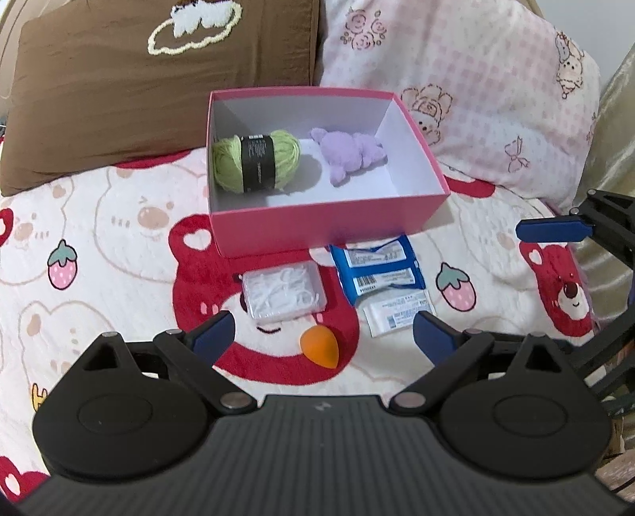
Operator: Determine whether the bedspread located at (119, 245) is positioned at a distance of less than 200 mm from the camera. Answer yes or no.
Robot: No.
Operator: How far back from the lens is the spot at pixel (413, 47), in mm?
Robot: 371
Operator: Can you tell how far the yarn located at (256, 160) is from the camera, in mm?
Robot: 357
